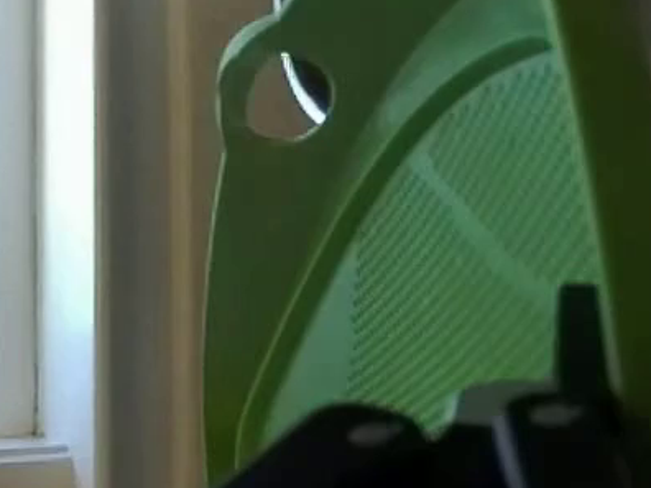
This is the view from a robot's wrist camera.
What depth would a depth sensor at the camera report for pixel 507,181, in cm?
Around 22.2 cm.
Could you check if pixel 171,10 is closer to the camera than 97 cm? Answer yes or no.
Yes.
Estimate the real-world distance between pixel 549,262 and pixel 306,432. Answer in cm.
Around 9.3 cm.
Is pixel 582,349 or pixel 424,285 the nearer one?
Pixel 582,349.
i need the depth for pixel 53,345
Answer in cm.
Around 68.6 cm.
